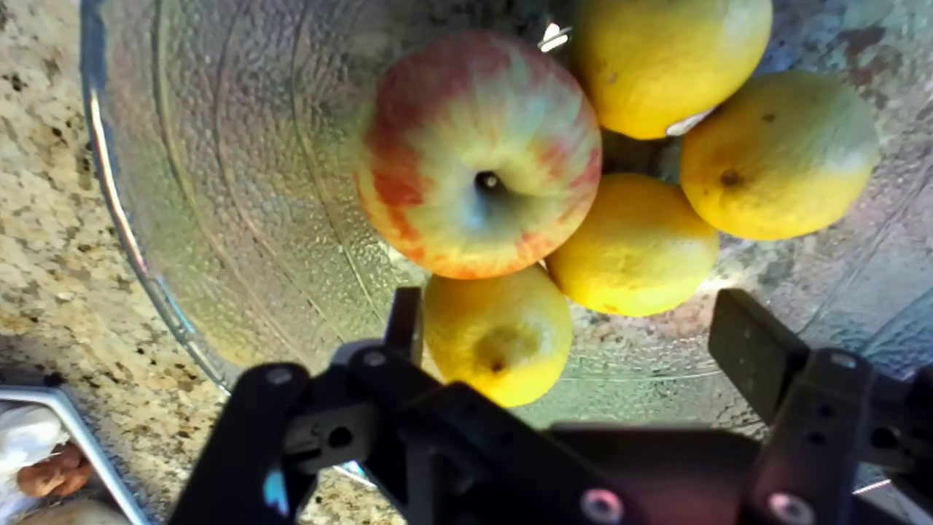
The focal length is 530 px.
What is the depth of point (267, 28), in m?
0.163
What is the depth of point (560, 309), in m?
0.211
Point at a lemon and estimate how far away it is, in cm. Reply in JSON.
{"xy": [630, 267], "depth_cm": 20.1}
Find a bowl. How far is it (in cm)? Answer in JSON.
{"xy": [228, 81], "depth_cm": 15.9}
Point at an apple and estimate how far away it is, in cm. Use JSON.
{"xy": [481, 152], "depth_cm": 15.4}
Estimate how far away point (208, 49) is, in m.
0.148
